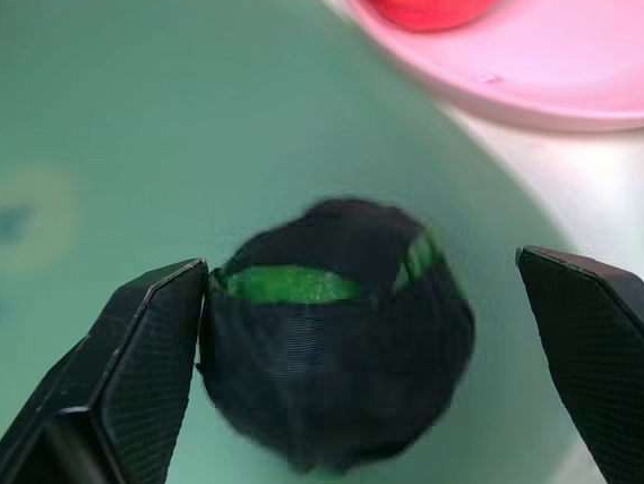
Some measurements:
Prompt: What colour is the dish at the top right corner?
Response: Pink

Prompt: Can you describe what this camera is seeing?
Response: Two dark, ridged gripper fingers reach in from the left and right sides. Between them is a rounded object covered in black tape-like material with bits of green showing through, above a green surface. Part of a pink dish with something red in it is visible at the top right.

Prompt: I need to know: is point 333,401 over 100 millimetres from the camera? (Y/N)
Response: N.

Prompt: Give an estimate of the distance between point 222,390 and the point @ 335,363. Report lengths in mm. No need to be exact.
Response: Approximately 21 millimetres.

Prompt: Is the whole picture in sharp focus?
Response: No, the picture is soft and blurry in places, especially in the background.

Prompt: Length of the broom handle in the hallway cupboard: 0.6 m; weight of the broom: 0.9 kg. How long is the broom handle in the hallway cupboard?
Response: The broom handle is 0.6 m long.

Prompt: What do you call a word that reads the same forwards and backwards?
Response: A palindrome

